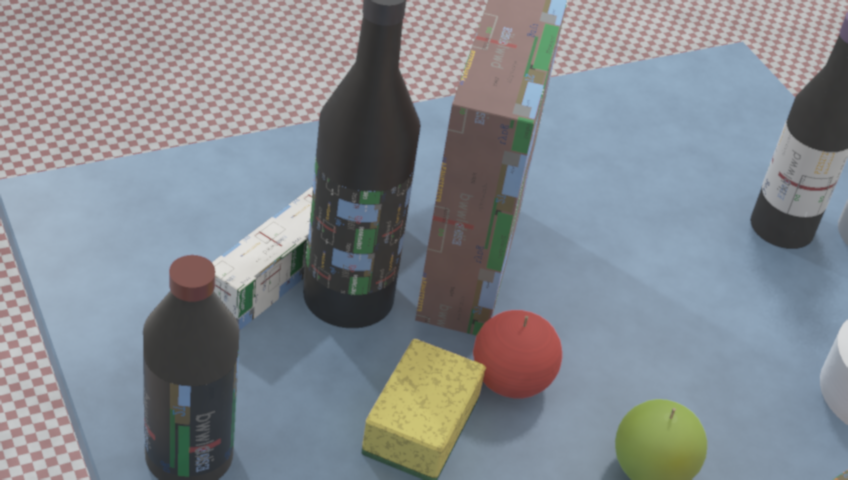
Query: Depth reading at the box at x=487, y=161? Use a full sentence.
Result: Looking through the camera, the box at x=487, y=161 is about 42.5 inches away.
Query: What depth would a depth sensor at the camera report for the sponge at x=422, y=410? Use a full sentence.
Result: The camera sees the sponge at x=422, y=410 at a depth of 42.8 inches.
Query: What distance is the bottle at x=362, y=179 from the camera at? Use a full sentence.
Result: The bottle at x=362, y=179 has a depth from the camera of 42.6 inches.
Query: Which of pixel x=458, y=282 and pixel x=646, y=136 is the camera farther from? Use a full sentence.
Result: Of pixel x=458, y=282 and pixel x=646, y=136, the one with the larger depth is pixel x=646, y=136.
Query: Answer this for the image: pixel x=488, y=274 closer to the camera than pixel x=683, y=143? Write 1 for yes and 0 for no.
Result: 1
Query: Checking: how far is pixel x=831, y=75 from my camera right now? Tell me briefly.
Result: The range from the camera to pixel x=831, y=75 is 48.0 inches.
Query: Estimate how far from the lens pixel x=663, y=410 is. Use a full sentence.
Result: Seen from the camera, pixel x=663, y=410 lies at a depth of 42.8 inches.
Query: Please give distance of the bottle at x=362, y=179 from the sponge at x=422, y=410. Use a full sentence.
Result: Between the bottle at x=362, y=179 and the sponge at x=422, y=410, the distance is 6.9 inches.
